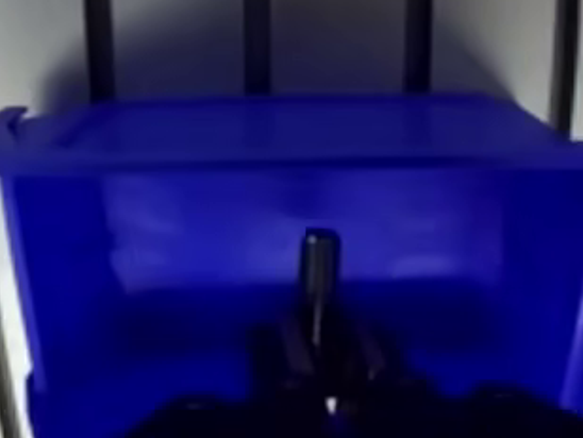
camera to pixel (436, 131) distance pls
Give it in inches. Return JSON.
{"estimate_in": 6.9}
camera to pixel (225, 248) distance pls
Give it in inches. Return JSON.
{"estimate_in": 9.5}
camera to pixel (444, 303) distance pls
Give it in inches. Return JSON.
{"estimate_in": 9.8}
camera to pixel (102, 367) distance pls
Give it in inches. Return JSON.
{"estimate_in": 9.1}
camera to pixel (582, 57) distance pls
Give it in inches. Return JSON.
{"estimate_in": 8.7}
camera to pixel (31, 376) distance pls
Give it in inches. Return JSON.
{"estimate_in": 8.7}
